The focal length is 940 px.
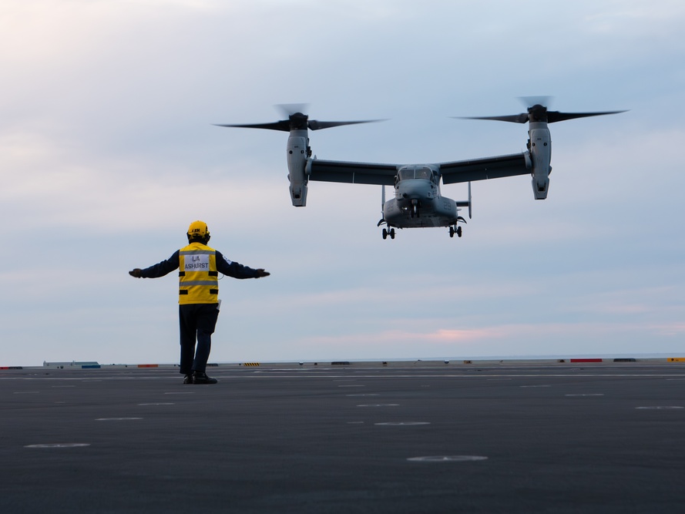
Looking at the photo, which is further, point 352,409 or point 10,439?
point 352,409

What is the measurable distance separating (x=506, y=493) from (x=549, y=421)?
117 inches

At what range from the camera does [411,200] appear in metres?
50.3

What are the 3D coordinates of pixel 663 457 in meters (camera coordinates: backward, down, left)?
(-3.87, 0.83, -1.33)

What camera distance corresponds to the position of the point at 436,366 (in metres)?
35.7

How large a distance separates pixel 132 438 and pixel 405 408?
2.81 m

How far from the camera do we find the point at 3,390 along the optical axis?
530 inches

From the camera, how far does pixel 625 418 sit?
6.05 metres

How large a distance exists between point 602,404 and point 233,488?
491 centimetres

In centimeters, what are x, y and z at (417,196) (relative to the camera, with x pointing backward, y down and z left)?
(-5004, -325, -399)

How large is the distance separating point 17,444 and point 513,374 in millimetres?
14290

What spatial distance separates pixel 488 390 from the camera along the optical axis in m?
10.7

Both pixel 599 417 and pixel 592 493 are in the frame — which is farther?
pixel 599 417

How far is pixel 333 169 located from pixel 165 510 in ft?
194

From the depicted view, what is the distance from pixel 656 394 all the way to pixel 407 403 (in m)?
2.69

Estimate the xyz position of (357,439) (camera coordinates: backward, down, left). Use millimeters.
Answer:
(-4914, 958, -77)

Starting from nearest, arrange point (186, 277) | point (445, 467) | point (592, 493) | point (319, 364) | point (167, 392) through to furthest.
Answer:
point (592, 493), point (445, 467), point (167, 392), point (186, 277), point (319, 364)

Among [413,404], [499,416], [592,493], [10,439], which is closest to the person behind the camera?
[592,493]

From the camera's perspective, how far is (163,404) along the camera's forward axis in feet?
29.0

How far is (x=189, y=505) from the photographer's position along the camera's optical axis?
9.69ft

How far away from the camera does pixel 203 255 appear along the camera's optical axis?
14.2m

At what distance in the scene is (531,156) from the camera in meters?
57.0

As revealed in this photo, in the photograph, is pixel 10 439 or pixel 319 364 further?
pixel 319 364
